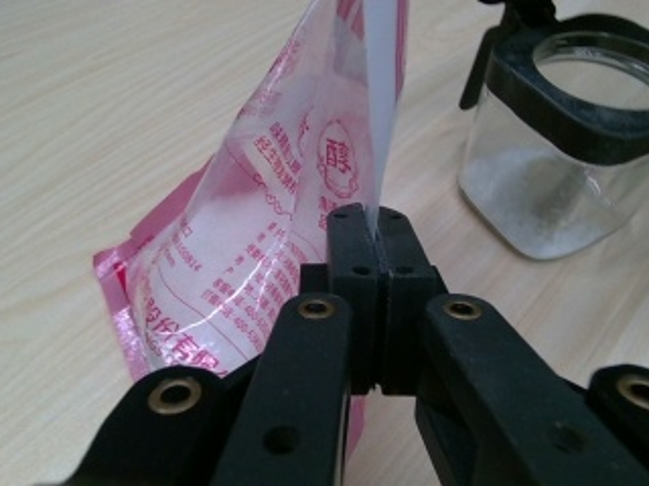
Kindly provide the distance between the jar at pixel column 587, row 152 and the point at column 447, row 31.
24.1cm
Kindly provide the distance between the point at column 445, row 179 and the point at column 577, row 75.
8.2cm
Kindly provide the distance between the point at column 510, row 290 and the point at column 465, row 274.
2.1cm
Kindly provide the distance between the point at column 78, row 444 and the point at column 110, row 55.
29.2cm
